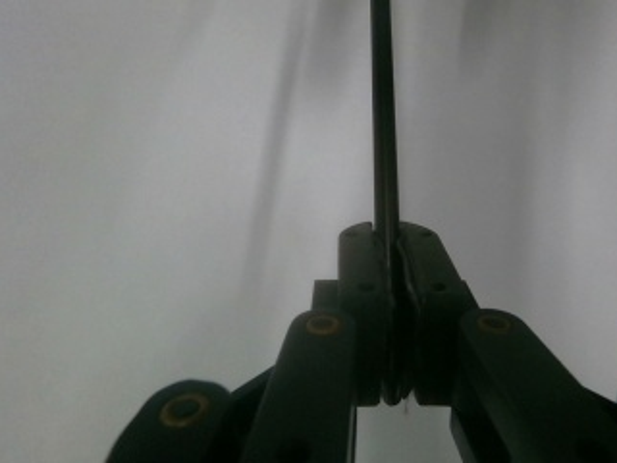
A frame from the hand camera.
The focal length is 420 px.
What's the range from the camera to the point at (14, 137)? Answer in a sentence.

That's 154 millimeters.

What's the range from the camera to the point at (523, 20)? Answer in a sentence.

That's 175 millimeters.

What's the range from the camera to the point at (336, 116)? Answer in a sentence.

That's 161 millimeters.

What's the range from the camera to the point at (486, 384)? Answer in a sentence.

That's 59 millimeters.

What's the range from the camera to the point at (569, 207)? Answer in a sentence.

That's 156 millimeters.

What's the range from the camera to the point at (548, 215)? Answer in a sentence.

That's 155 millimeters.

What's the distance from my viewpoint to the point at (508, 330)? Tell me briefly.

Maybe 67 millimeters.

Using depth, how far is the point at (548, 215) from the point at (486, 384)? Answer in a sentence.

I'd say 121 millimeters.

